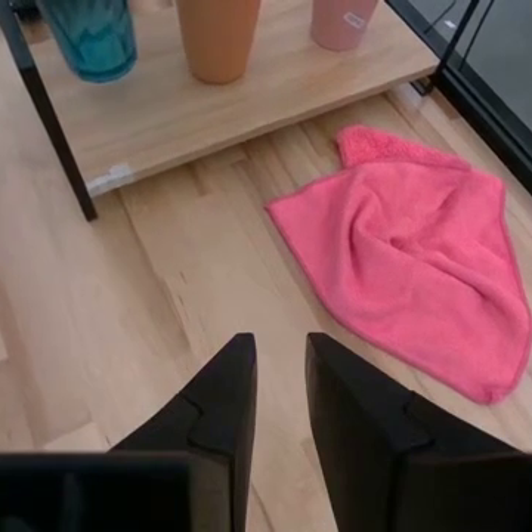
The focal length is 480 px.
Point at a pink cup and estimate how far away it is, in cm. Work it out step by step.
Pixel: (349, 27)
Endpoints: (312, 25), (365, 25)
Apparent size = 365 − 312 = 53 px
True size ≈ 5.5 cm
Distance from the camera = focal length × true size / apparent size = 480 × 5.5 / 53 = 49.8 cm
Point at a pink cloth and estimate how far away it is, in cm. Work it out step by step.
Pixel: (395, 231)
Endpoints: (305, 187), (529, 314)
Apparent size = √((529 − 305)² + (314 − 187)²) = 257 px
True size ≈ 23.5 cm
Distance from the camera = focal length × true size / apparent size = 480 × 23.5 / 257 = 43.9 cm
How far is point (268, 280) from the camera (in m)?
0.441
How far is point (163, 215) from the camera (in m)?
0.465
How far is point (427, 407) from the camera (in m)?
0.071
